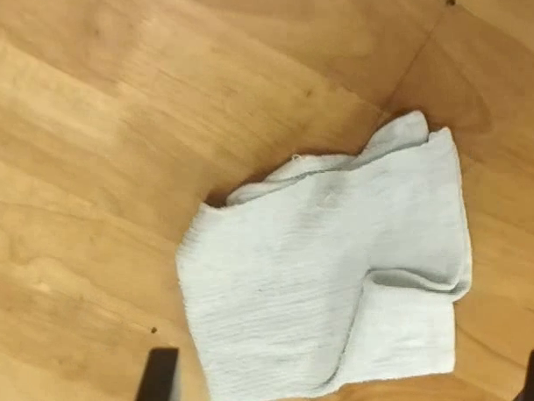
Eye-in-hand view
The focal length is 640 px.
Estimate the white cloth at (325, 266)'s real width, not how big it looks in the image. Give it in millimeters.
I'd say 207 millimeters.
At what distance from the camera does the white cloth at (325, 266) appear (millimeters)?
That's 468 millimeters.
